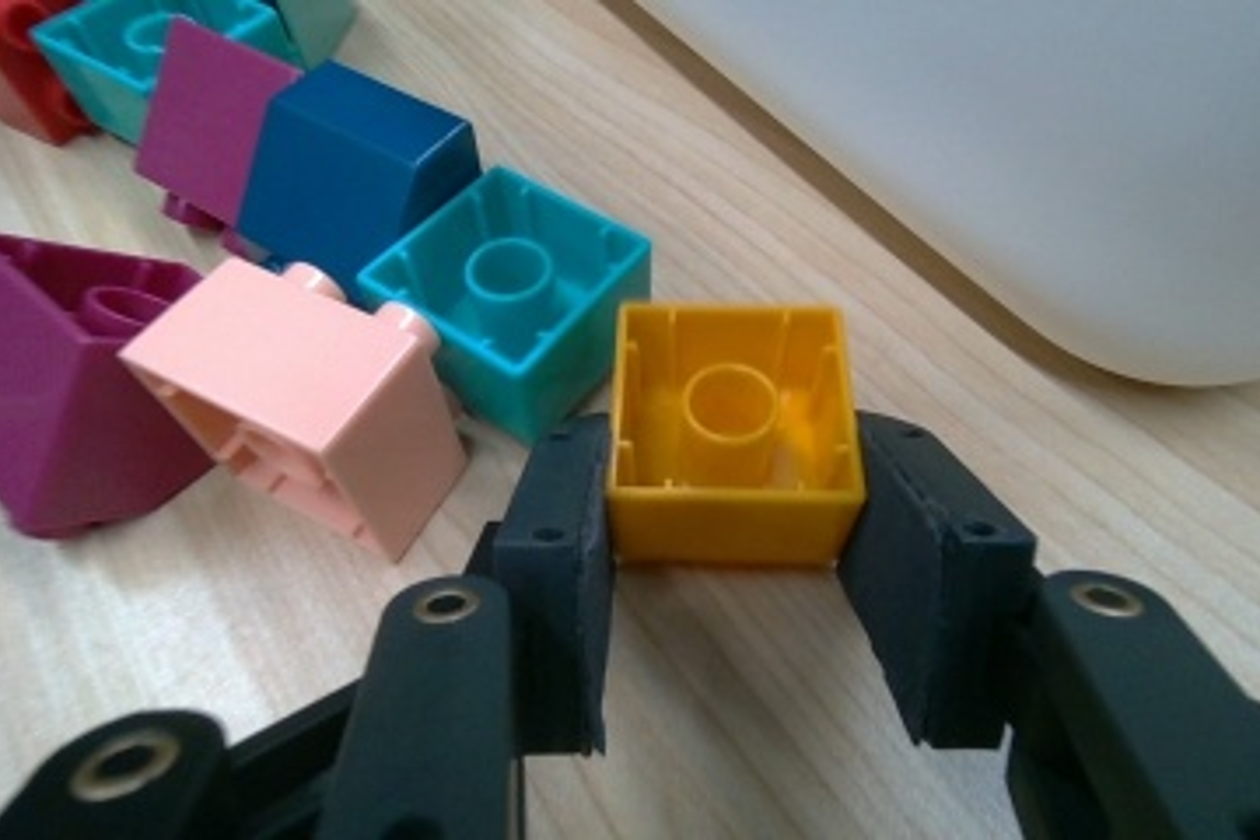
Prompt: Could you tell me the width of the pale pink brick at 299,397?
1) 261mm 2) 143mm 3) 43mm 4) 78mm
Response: 3

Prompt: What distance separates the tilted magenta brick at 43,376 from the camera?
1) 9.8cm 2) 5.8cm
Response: 1

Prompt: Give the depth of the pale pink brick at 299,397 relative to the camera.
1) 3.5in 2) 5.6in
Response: 1

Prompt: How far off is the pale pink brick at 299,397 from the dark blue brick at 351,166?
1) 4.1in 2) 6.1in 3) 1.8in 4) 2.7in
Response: 3

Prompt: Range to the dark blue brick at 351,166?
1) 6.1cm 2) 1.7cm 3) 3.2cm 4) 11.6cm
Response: 4

